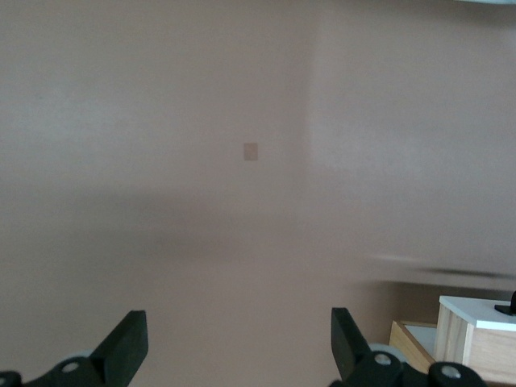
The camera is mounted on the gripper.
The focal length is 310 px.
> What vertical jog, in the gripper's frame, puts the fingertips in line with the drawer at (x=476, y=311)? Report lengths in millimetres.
104 millimetres down.
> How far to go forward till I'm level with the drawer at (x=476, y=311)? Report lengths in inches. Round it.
Approximately 9 inches.
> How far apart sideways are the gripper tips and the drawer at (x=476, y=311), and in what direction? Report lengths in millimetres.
285 millimetres right.
